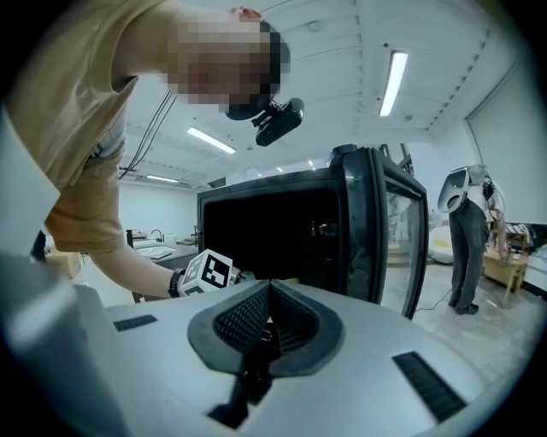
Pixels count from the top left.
* **point (x=287, y=139) depth from viewpoint (metres):** 3.03
* **depth to point (x=240, y=131) (metres):** 2.60
* **camera range to point (x=200, y=144) (metres):** 2.86
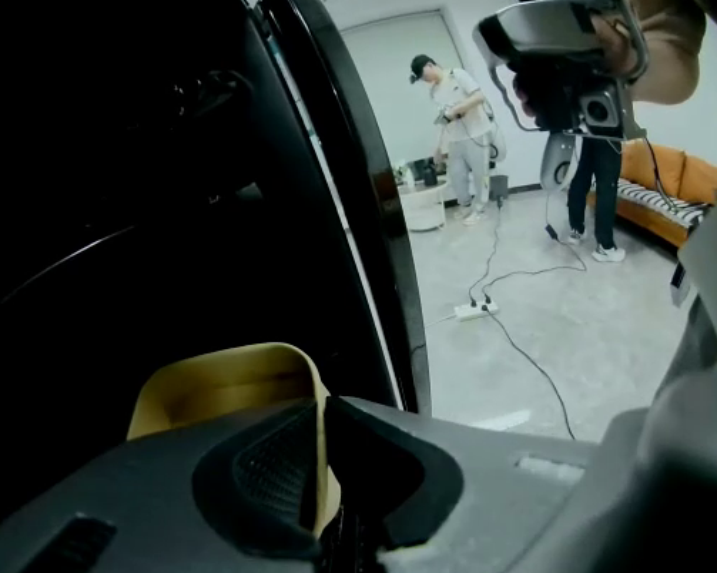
* **point (x=501, y=191) depth from viewpoint (metres):** 2.56
* **depth to point (x=445, y=244) (metres):** 1.94
* **camera range to point (x=434, y=292) (metres):** 1.40
